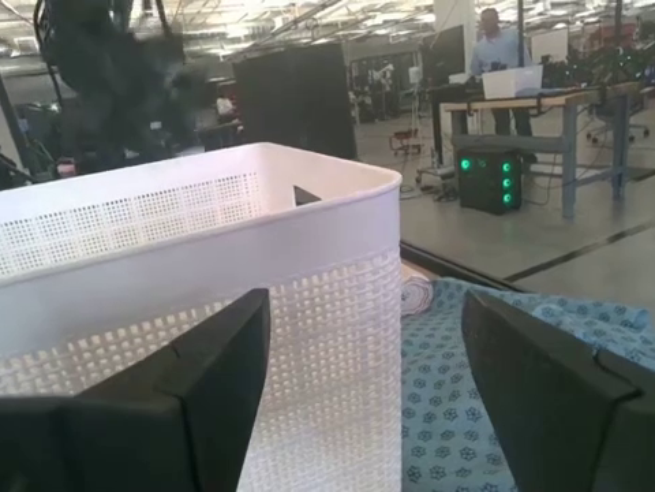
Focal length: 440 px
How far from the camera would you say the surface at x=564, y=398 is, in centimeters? 6.5 centimeters
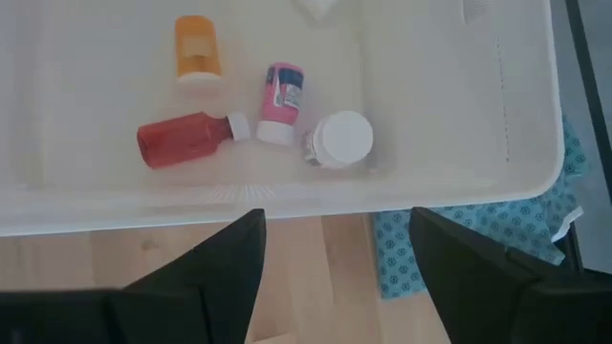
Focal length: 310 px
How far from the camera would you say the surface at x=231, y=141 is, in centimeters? 32.1 centimeters
